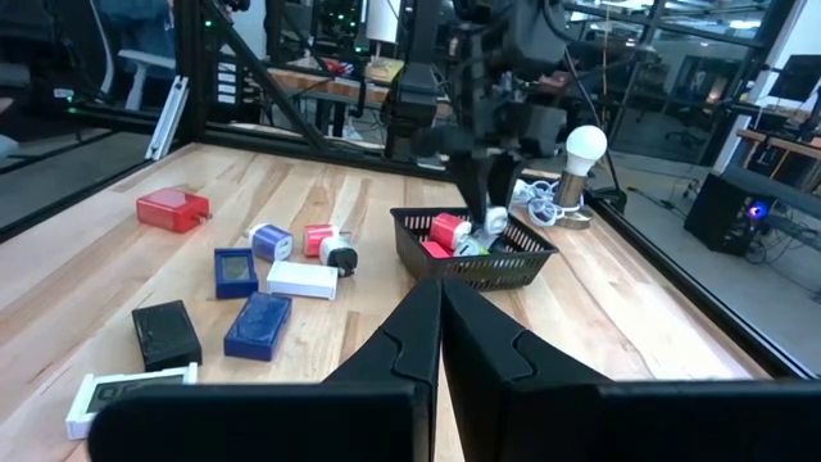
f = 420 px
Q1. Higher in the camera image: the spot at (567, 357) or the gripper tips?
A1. The gripper tips.

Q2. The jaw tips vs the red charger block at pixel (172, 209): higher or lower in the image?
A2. Lower.

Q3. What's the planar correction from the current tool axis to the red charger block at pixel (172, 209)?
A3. Left by 261 millimetres, down by 76 millimetres.

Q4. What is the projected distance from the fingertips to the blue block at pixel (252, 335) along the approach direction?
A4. 163 millimetres.

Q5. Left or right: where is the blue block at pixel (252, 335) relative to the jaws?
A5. Left.

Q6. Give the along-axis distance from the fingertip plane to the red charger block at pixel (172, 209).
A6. 322 millimetres.

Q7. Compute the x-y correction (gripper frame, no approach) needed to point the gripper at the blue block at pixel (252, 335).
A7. Left by 126 millimetres, down by 122 millimetres.

